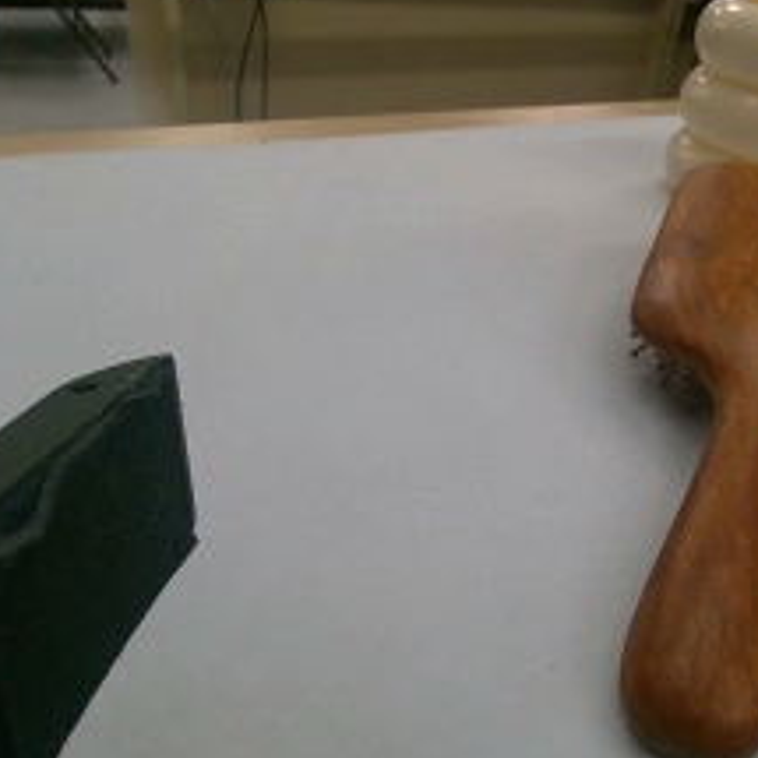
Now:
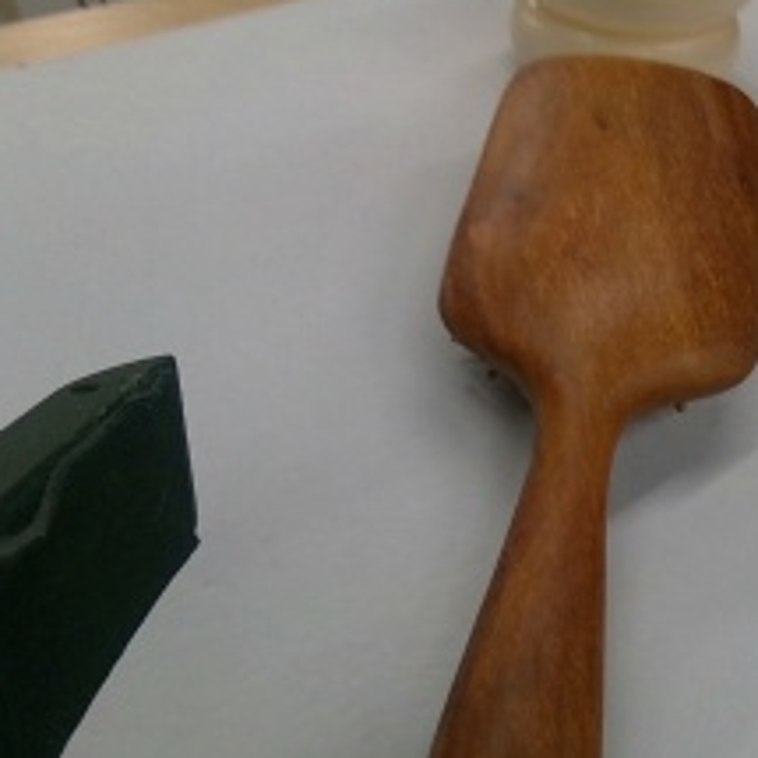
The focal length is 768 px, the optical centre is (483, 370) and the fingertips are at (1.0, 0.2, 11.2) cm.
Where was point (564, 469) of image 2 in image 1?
[746, 427]
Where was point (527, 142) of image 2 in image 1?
[704, 211]
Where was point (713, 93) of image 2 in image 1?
out of view
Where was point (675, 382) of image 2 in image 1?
out of view
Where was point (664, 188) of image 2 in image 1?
out of view
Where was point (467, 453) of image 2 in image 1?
[644, 439]
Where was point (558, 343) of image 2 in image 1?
[738, 342]
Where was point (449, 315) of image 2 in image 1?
[640, 320]
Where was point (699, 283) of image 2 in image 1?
out of view
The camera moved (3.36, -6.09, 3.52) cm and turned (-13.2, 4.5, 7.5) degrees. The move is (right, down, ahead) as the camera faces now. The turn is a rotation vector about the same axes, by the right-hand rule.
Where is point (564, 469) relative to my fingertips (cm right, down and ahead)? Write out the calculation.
Match in image 1: (746, 427)
Lens distortion: small
With the camera's turn undone = (746, 427) rotated by (13.2, -4.5, -7.5) degrees = (677, 219)
Disparity in y = 219 - 469 = -250 px
Pixels from centre = 219 - 370 = -151 px
Depth = (focal length · move down - pixels from centre · move ahead) / disparity = (768 · (-6.09) - (-151) · 3.52) / (-250) = (-4677.12 - (-531.52)) / (-250) = -4145.6 / (-250) = 16.6 cm
Right of the camera = (x - centre x) · depth / focal length = (564 - 483) · 16.6 / 768 = 1.8 cm
Down from the camera = (y - centre y) · depth / focal length = (469 - 370) · 16.6 / 768 = 2.1 cm
From the fingertips = (right, down, depth) - fingertips = (1.8, 2.1, 16.6) - (1.0, 0.2, 11.2) = (0.8, 1.9, 5.4) cm
Between the fingers? no
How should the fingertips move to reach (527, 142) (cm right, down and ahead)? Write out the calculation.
Match in image 1: (704, 211)
Lens distortion: small
With the camera's turn undone = (704, 211) rotated by (13.2, -4.5, -7.5) degrees = (619, -7)
Disparity in y = -7 - 142 = -149 px
Pixels from centre = -7 - 370 = -377 px
Depth = (focal length · move down - pixels from centre · move ahead) / disparity = (768 · (-6.09) - (-377) · 3.52) / (-149) = (-4677.12 - (-1327.04)) / (-149) = -3350.08 / (-149) = 22.5 cm
Right of the camera = (x - centre x) · depth / focal length = (527 - 483) · 22.5 / 768 = 1.3 cm
Down from the camera = (y - centre y) · depth / focal length = (142 - 370) · 22.5 / 768 = -6.7 cm
From the fingertips = (right, down, depth) - fingertips = (1.3, -6.7, 22.5) - (1.0, 0.2, 11.2) = (0.3, -6.9, 11.3) cm
Between the fingers? no
